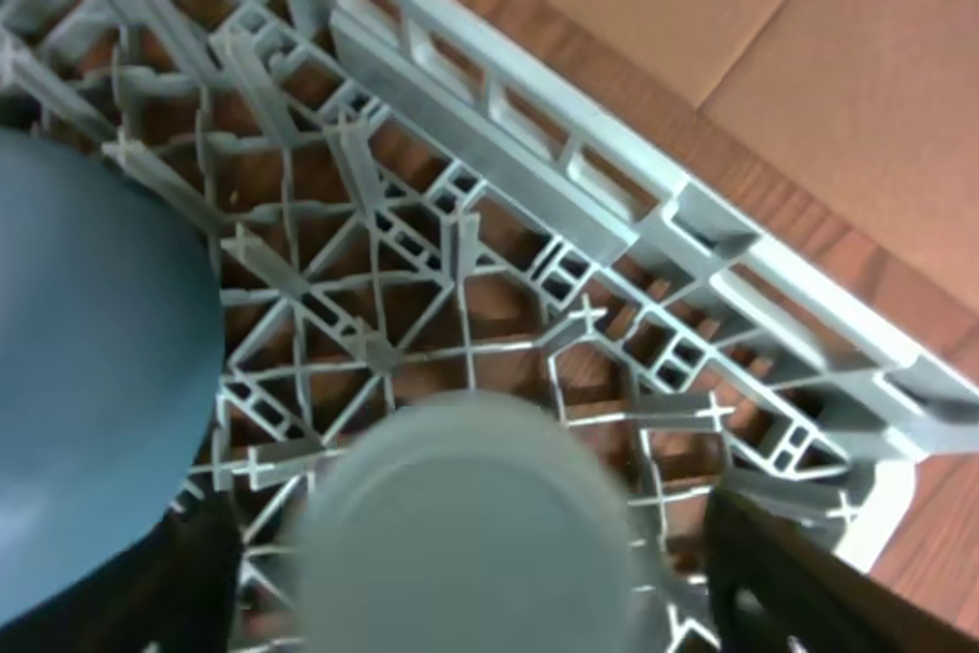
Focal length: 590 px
The along-axis distance from the fingertips to the bowl at [31, 347] works out to 2.9in.
The arm's lateral step to align the jaws with the bowl at [31, 347] is 4.9in left.
